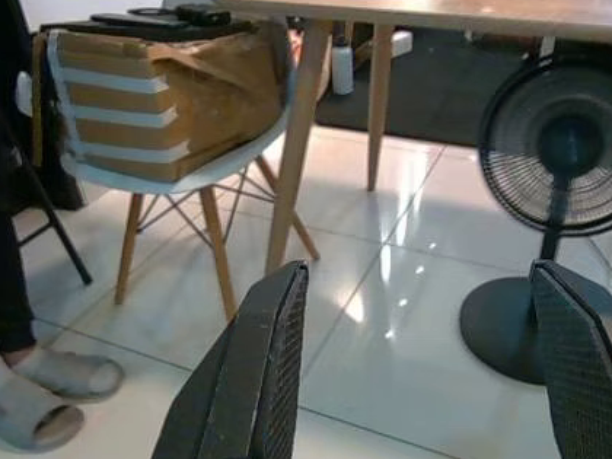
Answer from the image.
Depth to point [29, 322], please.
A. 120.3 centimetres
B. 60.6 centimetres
A. 120.3 centimetres
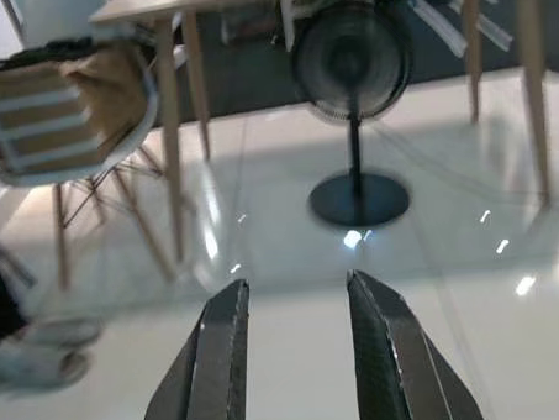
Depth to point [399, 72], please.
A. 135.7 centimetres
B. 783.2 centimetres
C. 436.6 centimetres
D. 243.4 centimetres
A. 135.7 centimetres
